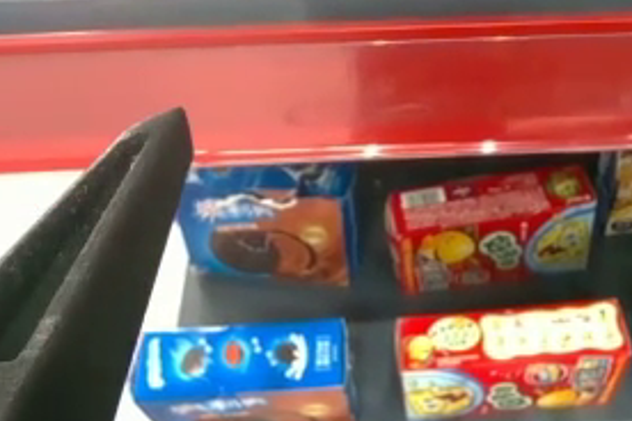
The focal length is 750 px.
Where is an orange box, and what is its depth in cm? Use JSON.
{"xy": [507, 360], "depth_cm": 48.5}
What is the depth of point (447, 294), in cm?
59.9
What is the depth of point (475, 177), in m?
0.568
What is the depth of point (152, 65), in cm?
21.2
